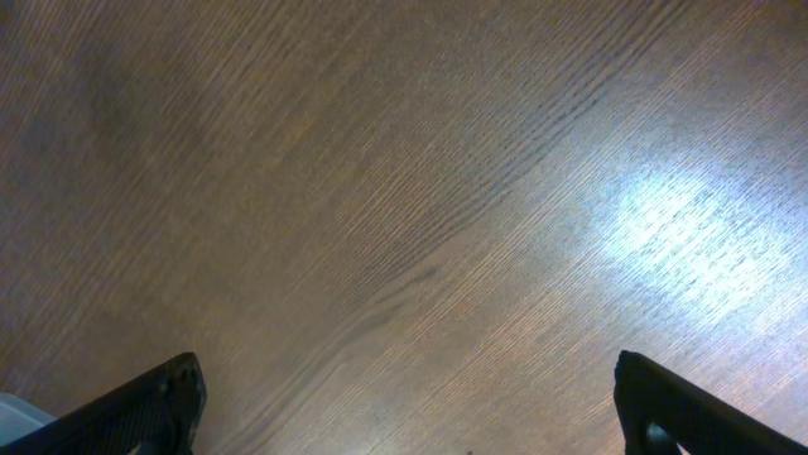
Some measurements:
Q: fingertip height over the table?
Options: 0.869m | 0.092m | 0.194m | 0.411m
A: 0.194m
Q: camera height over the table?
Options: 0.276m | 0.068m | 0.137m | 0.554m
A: 0.276m
